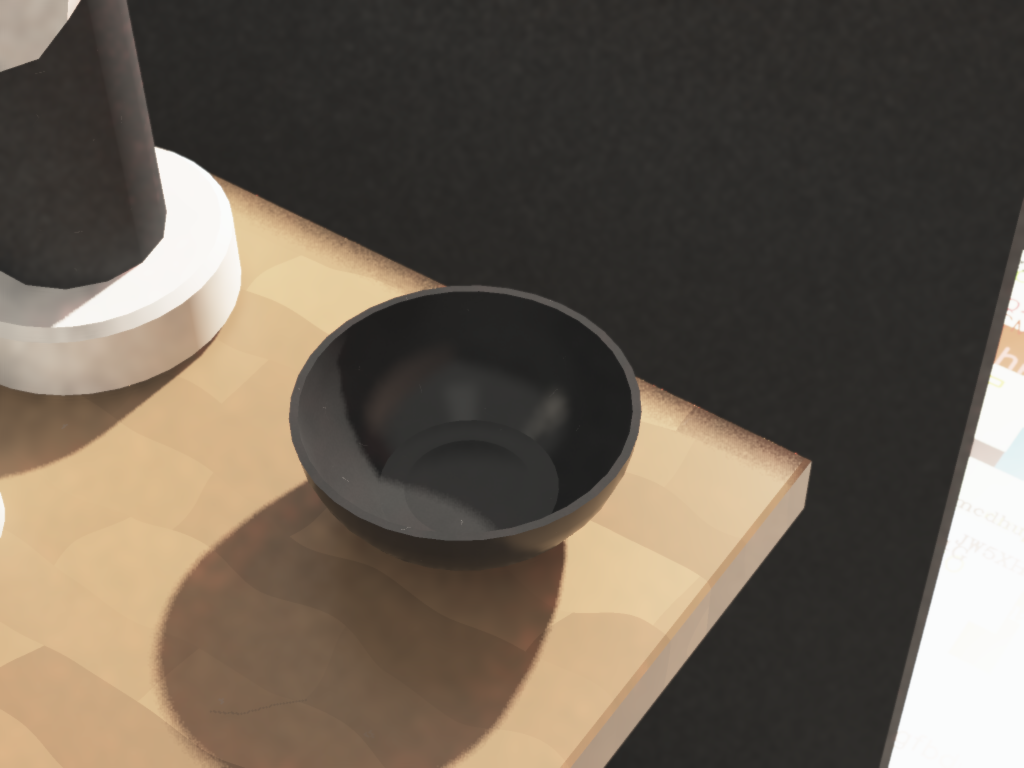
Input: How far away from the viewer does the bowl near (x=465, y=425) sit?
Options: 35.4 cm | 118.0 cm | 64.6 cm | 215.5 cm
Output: 64.6 cm
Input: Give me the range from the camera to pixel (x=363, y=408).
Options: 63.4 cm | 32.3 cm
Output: 63.4 cm
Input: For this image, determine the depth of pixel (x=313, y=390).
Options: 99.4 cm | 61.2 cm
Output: 61.2 cm
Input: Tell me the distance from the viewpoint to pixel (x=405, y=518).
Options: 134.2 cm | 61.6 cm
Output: 61.6 cm
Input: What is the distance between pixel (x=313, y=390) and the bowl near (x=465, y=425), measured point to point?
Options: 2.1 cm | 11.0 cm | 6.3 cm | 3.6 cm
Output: 6.3 cm
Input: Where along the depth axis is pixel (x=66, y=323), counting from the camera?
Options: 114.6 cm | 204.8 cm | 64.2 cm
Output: 64.2 cm
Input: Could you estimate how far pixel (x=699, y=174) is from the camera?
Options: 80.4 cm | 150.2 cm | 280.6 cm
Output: 80.4 cm
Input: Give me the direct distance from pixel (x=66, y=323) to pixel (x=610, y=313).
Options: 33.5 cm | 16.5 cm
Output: 33.5 cm
